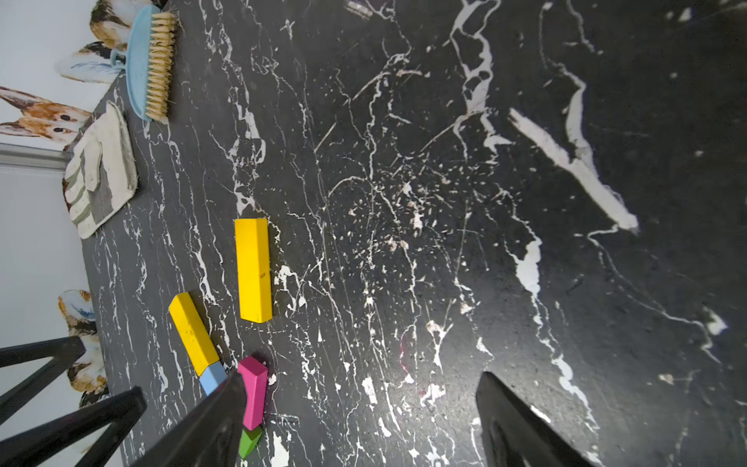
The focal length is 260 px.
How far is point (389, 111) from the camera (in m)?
0.182
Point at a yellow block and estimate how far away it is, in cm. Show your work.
Location: (253, 242)
Edges: (250, 219), (256, 321)
Size in the image = √((256 - 250)² + (321 - 219)²) = 102 px
Real size ≈ 8.8 cm
Depth = focal length × real size / size in the image = 260 × 8.8 / 102 = 22.4 cm
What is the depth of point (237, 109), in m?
0.256
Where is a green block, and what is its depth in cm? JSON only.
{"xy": [250, 436], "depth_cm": 26.3}
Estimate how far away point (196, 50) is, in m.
0.281
